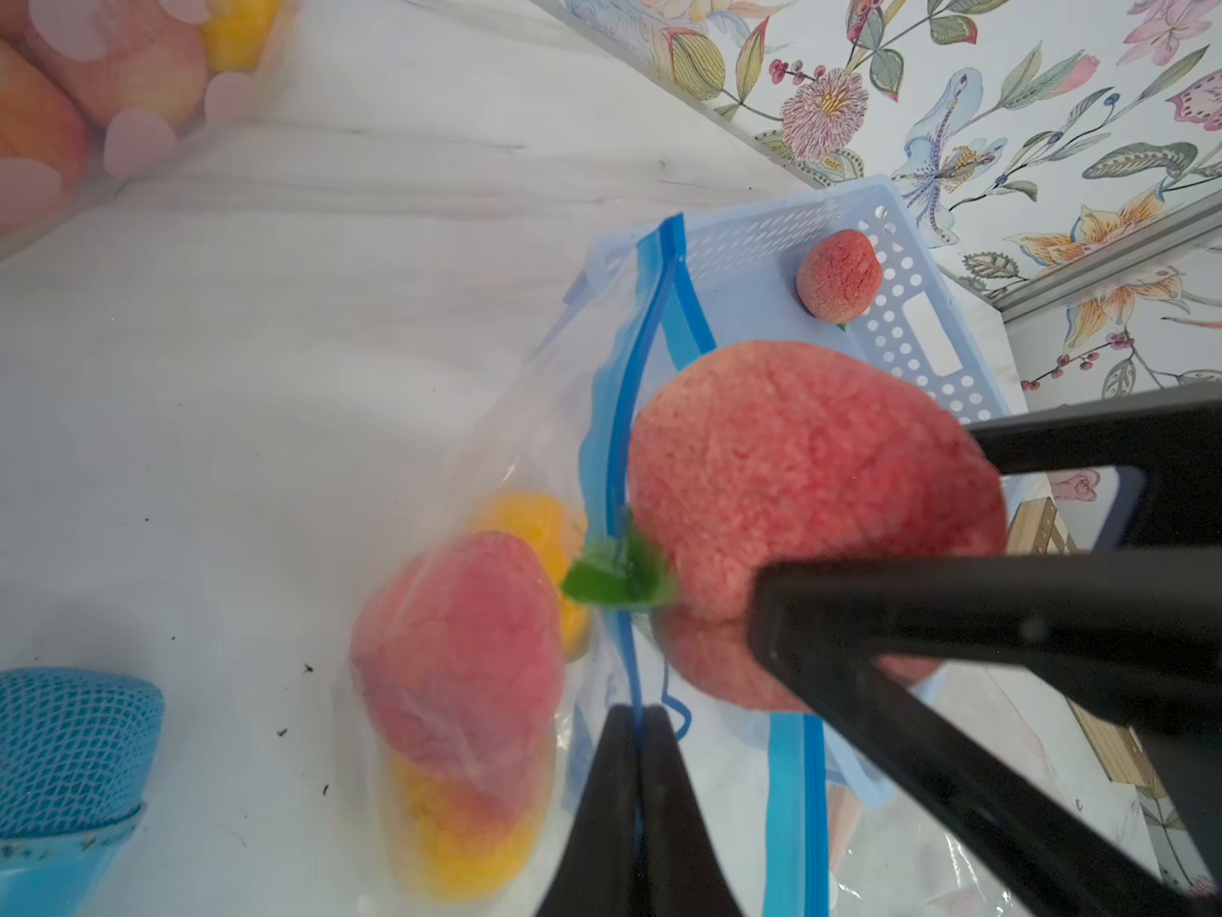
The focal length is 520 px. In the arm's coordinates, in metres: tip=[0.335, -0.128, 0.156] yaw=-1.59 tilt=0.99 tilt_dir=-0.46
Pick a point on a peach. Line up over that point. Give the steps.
Peach: at (806, 490)
Spot straight below the gripper: (440, 702)
Error right in the image: about 0.013 m
Error up in the image: about 0.038 m
Image right, in the arm's axes = (cos(yaw), sin(yaw)) = (cos(-1.59), sin(-1.59)) = (-0.019, -1.000)
Image up, in the arm's axes = (-sin(yaw), cos(yaw)) = (1.000, -0.019)
Move = error right * image right + error up * image up = 0.013 * (-0.019, -1.000) + 0.038 * (1.000, -0.019) = (0.038, -0.014) m
Goal = tip + move = (0.335, -0.128) + (0.038, -0.014) = (0.373, -0.142) m
Distance to move = sqrt(0.038^2 + (-0.014)^2) = 0.040 m
Already lined up (within 0.02 m)? 0.040 >= 0.02, so no
